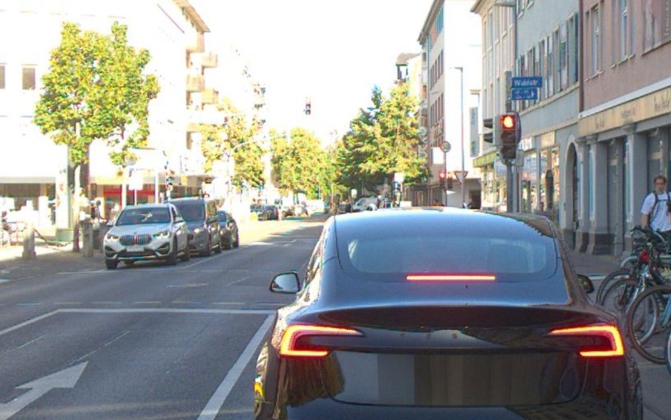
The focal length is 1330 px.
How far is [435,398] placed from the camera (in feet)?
18.6

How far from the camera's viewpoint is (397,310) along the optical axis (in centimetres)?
573

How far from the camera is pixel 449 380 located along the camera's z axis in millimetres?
5675

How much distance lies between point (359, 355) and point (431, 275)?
544 mm

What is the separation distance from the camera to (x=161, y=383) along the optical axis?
37.2 feet

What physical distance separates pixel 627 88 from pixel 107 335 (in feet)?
67.8

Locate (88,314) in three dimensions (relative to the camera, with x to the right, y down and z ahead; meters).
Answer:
(-3.43, 1.38, 18.78)

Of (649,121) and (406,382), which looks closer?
(406,382)

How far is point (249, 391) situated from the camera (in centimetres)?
1076

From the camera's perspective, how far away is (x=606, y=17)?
117 feet

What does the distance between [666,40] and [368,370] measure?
2426 centimetres

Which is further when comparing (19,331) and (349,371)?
(19,331)

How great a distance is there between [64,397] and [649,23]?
2252 centimetres

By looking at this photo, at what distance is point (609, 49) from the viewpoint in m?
35.4

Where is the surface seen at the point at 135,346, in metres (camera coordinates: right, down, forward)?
(-2.12, 1.38, 14.41)

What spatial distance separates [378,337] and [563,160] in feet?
126

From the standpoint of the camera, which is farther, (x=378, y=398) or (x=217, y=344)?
(x=217, y=344)

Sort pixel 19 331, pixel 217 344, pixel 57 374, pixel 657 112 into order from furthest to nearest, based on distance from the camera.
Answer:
pixel 657 112 > pixel 19 331 > pixel 217 344 > pixel 57 374

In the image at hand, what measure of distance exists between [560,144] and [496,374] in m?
38.6

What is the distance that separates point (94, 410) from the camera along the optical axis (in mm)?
9895

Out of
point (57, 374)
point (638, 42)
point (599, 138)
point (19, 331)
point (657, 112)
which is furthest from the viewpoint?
point (599, 138)

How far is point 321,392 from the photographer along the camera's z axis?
18.9 ft

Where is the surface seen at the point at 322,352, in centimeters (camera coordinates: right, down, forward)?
(-5, 60, 590)
